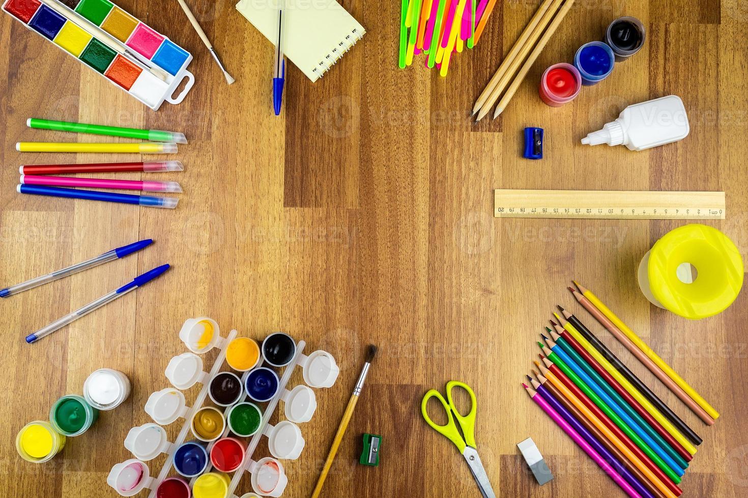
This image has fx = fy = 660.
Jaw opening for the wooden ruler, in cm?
2.5

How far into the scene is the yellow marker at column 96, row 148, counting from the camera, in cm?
60.1

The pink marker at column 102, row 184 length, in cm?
14.5

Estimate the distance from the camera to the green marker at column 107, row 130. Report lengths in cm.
60.1

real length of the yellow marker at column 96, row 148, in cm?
14.6

